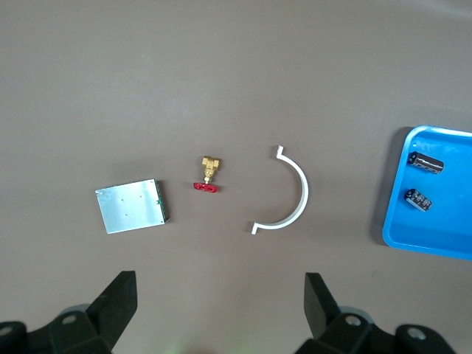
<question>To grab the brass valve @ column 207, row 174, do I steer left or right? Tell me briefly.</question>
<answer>Should be left.</answer>
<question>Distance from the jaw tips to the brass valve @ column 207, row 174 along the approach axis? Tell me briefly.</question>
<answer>The brass valve @ column 207, row 174: 43.8 cm.</answer>
